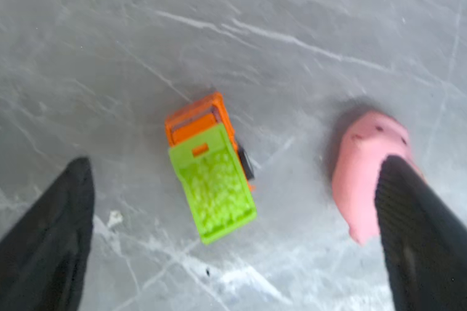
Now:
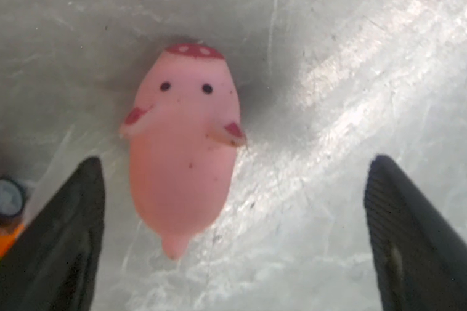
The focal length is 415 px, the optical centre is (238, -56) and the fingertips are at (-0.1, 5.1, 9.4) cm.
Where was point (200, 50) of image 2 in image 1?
[394, 120]
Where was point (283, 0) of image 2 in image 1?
[446, 113]
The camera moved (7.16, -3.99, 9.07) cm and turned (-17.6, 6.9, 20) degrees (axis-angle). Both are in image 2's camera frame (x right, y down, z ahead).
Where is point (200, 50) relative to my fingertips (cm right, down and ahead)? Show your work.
Match in image 1: (394, 120)
Lens distortion: small
Corrected for the turn = (394, 120) rotated by (17.6, -6.9, -20) degrees = (357, -67)
Disparity in x = 357 - 200 = 157 px
Pixels from centre = 357 - 238 = 119 px
Depth = (focal length * move right - pixels from centre * move ahead) / disparity = (415 * 7.16 - 119 * 9.07) / 157 = (2971.4 - 1079.33) / 157 = 1892.07 / 157 = 12.1 cm
Right of the camera: about -1.1 cm
Down from the camera: about 2.9 cm
Offset = (right, down, depth) - fingertips = (-1.1, 2.9, 12.1) - (-0.1, 5.1, 9.4) = (-1.0, -2.2, 2.7) cm
Between the fingers? no
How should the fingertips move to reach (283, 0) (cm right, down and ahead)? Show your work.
Match in image 1: (446, 113)
Lens distortion: small
Corrected for the turn = (446, 113) rotated by (17.6, -6.9, -20) degrees = (399, -89)
Disparity in x = 399 - 283 = 116 px
Pixels from centre = 399 - 238 = 161 px
Depth = (focal length * move right - pixels from centre * move ahead) / disparity = (415 * 7.16 - 161 * 9.07) / 116 = (2971.4 - 1460.27) / 116 = 1511.13 / 116 = 13.0 cm
Right of the camera = (x - centre x) * depth / focal length = (283 - 238) * 13.0 / 415 = 1.4 cm
Down from the camera = (y - centre y) * depth / focal length = (0 - (-56)) * 13.0 / 415 = 1.8 cm
Offset = (right, down, depth) - fingertips = (1.4, 1.8, 13.0) - (-0.1, 5.1, 9.4) = (1.5, -3.3, 3.6) cm
Between the fingers? no
